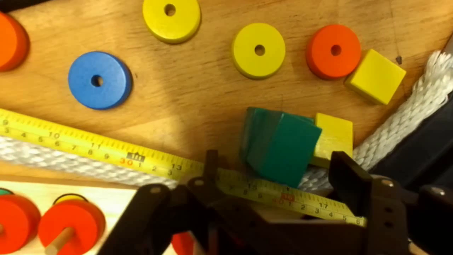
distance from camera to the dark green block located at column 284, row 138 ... 13.1 cm.
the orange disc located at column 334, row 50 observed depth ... 18.1 cm.
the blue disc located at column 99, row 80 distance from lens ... 17.5 cm.
